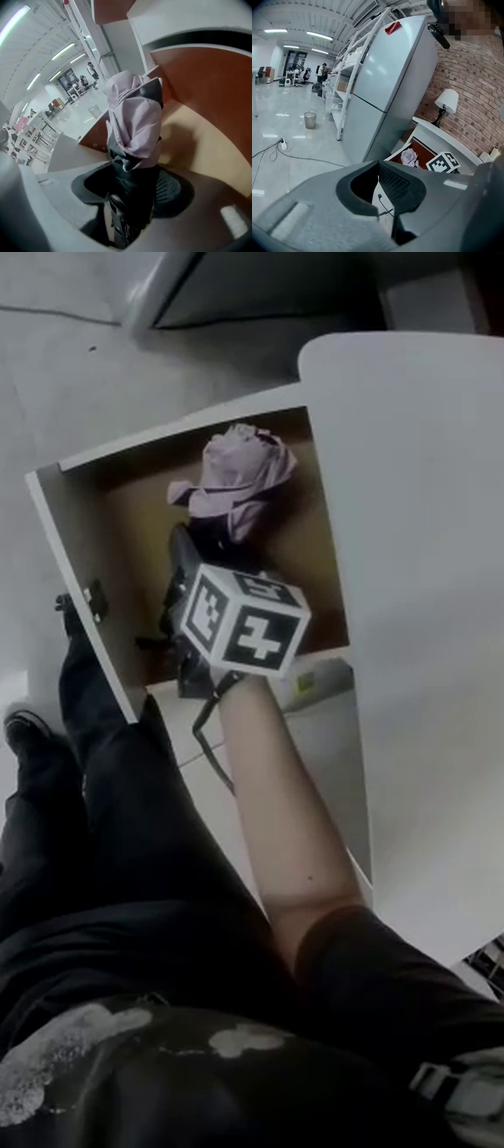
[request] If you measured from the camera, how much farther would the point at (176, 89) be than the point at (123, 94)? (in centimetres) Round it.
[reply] 6
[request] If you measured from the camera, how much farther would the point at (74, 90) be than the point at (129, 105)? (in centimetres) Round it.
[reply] 355
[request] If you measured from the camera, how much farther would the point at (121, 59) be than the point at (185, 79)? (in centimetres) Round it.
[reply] 16
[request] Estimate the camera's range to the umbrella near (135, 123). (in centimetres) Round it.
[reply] 6
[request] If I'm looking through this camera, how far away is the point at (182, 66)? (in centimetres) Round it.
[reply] 7
